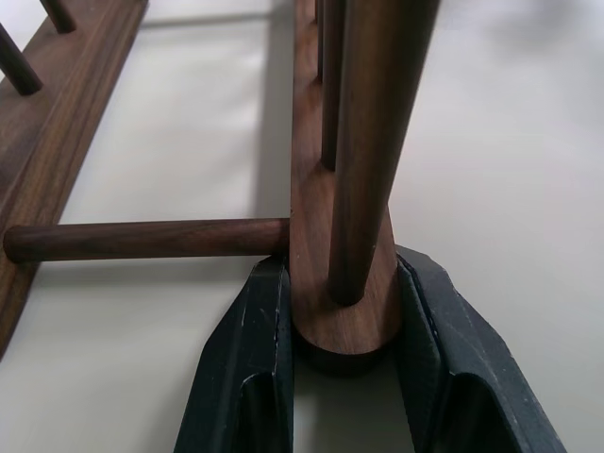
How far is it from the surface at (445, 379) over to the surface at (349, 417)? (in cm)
Around 3.3 centimeters, point to point.
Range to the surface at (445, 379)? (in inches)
The camera is 2.3 inches from the surface at (445, 379).
